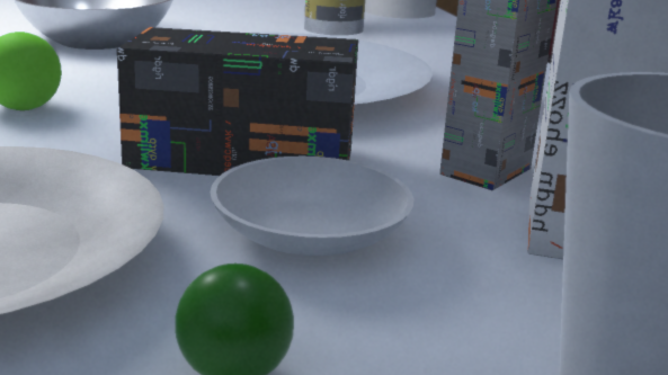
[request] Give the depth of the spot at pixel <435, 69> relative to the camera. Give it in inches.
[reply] The depth of the spot at pixel <435, 69> is 29 in.
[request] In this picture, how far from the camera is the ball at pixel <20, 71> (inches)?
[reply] The ball at pixel <20, 71> has a depth from the camera of 21 in.
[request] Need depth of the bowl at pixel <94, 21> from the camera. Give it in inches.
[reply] The bowl at pixel <94, 21> sits 28 in from the camera.
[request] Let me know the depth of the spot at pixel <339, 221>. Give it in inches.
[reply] The depth of the spot at pixel <339, 221> is 16 in.
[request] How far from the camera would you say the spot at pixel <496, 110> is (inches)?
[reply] The spot at pixel <496, 110> appears at a camera distance of 18 in.
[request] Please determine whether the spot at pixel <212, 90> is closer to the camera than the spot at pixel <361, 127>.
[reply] Yes
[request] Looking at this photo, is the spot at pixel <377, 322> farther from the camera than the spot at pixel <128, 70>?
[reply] No
